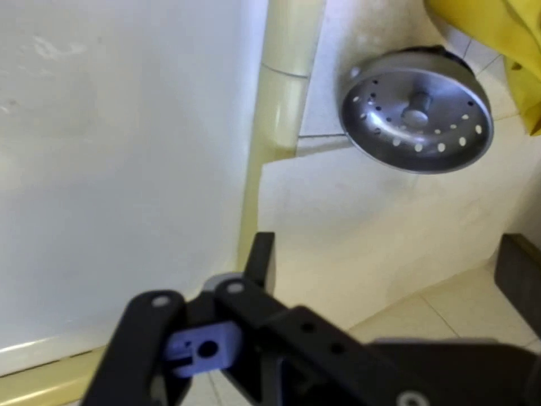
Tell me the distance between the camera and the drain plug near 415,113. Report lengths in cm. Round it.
21

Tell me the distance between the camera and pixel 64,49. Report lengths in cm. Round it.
32

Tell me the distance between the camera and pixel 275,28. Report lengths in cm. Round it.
21

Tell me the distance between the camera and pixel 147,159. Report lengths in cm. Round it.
37

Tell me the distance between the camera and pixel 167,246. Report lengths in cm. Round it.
42

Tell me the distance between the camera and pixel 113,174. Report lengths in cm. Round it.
38

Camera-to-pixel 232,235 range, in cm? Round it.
29

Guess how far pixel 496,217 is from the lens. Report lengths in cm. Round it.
38

